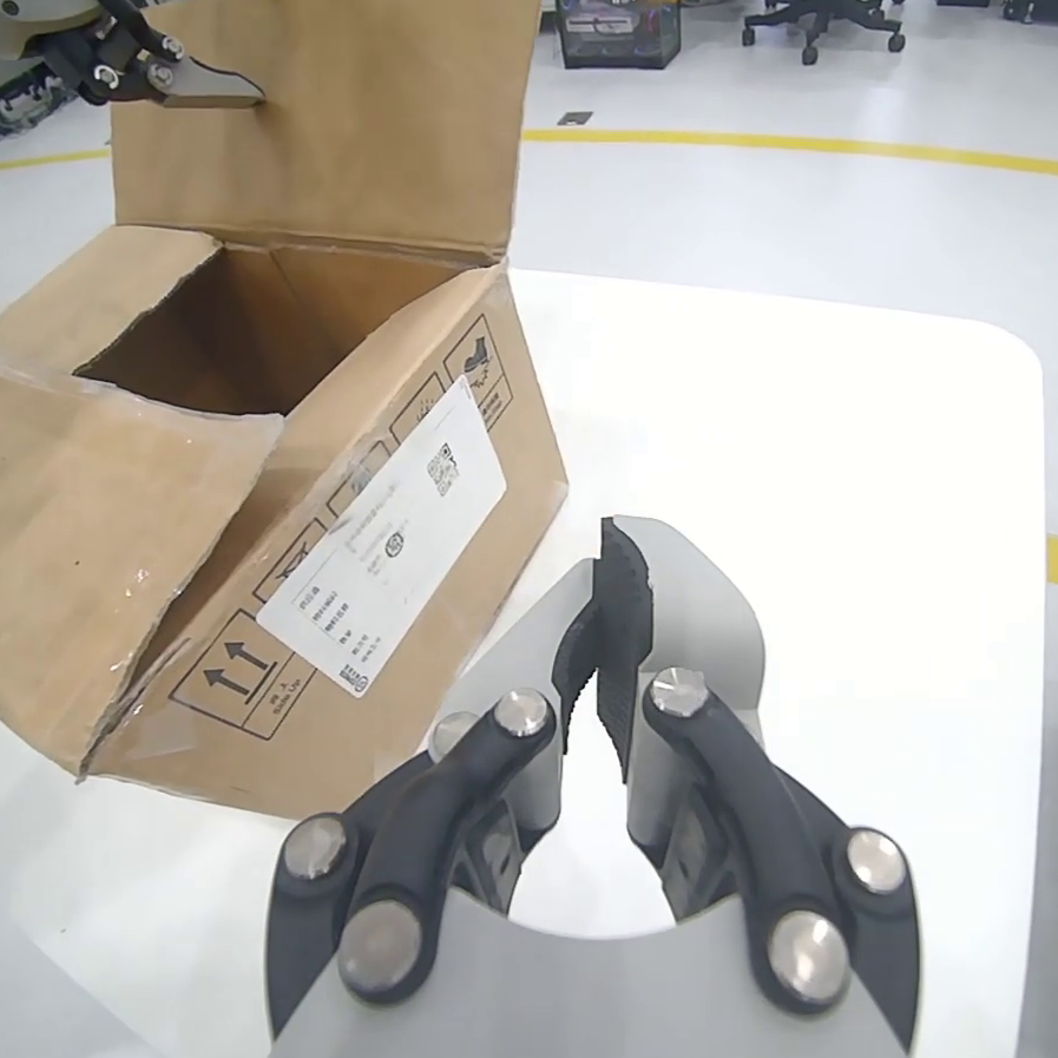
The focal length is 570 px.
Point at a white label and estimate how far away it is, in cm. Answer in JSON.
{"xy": [359, 591], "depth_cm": 22.6}
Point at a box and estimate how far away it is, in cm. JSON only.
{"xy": [211, 513], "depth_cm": 16.6}
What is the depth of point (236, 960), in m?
0.265
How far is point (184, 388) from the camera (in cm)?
35.8
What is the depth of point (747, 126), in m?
1.848
